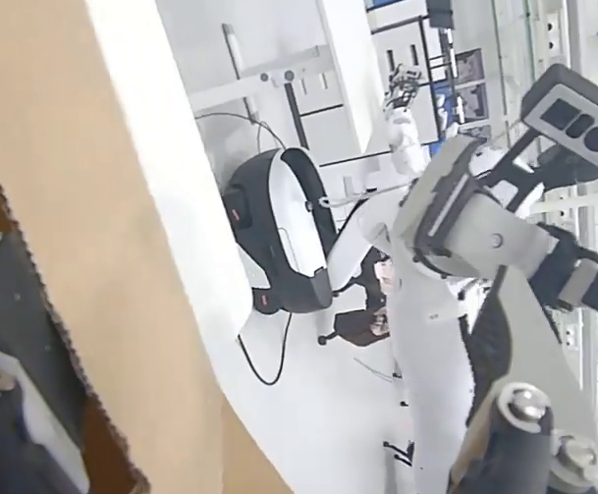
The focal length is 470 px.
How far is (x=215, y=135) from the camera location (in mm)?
1992

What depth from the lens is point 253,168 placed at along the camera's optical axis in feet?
6.241

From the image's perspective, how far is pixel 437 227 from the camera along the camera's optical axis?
274mm

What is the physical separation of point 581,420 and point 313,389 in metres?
2.772

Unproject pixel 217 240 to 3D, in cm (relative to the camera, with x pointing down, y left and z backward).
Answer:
(-0.9, 10.5, -60.5)

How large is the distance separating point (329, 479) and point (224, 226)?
2.595m

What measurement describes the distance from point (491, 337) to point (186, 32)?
2.116 m

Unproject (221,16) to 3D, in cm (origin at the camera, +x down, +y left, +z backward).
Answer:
(-114.2, 38.1, -227.9)

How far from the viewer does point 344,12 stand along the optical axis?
1.619m

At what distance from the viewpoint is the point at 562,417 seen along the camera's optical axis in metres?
0.088

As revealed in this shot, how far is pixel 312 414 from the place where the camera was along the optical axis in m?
2.694

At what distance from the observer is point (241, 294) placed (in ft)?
2.142

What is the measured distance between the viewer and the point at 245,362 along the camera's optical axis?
2.020 metres

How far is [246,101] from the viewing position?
7.613 feet

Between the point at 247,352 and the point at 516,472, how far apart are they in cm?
203.0

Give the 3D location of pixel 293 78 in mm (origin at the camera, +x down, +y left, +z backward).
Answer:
(-542, 18, -1506)

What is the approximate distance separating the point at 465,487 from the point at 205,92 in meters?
1.730
